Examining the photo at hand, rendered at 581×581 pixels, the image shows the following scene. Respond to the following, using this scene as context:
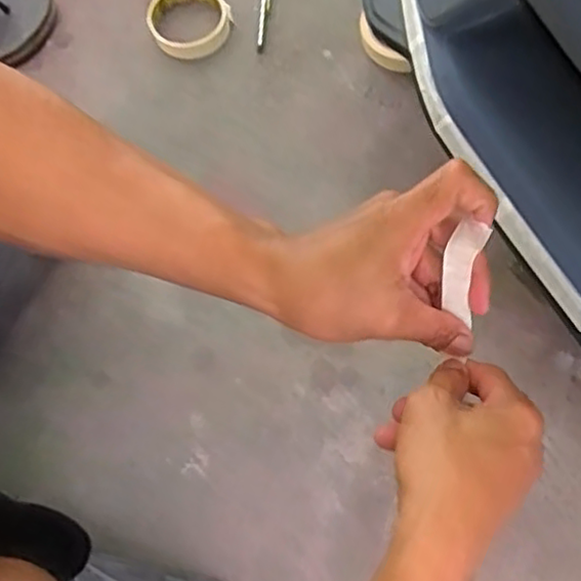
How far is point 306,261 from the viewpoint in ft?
1.242

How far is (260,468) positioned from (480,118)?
0.361 metres

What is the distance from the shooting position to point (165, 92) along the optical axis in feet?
2.779

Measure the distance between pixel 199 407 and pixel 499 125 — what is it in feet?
1.243

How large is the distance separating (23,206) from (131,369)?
13.31 inches

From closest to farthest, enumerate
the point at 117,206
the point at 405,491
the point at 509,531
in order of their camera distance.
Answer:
1. the point at 405,491
2. the point at 117,206
3. the point at 509,531

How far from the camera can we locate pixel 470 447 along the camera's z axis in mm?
318

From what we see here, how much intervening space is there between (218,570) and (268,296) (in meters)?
0.326

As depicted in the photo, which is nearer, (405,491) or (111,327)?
(405,491)

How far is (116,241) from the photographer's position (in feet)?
1.276

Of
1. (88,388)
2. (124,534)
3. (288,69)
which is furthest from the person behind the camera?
(288,69)

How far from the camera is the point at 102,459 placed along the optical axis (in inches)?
26.00

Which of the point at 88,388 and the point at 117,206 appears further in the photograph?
the point at 88,388

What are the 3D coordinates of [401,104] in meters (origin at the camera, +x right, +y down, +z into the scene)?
(0.126, -0.197, 0.772)

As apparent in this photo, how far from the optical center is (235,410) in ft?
2.170

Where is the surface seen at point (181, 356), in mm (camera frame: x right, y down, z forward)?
(-104, 71, 698)

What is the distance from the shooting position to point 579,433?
587mm

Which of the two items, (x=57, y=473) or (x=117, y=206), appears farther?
(x=57, y=473)

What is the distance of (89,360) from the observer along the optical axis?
71.0 cm

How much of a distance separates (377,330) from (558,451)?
1.031 ft

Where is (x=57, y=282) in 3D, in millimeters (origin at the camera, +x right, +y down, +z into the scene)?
(-226, 1, 748)

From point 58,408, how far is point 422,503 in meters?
0.476

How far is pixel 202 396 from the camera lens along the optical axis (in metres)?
0.675
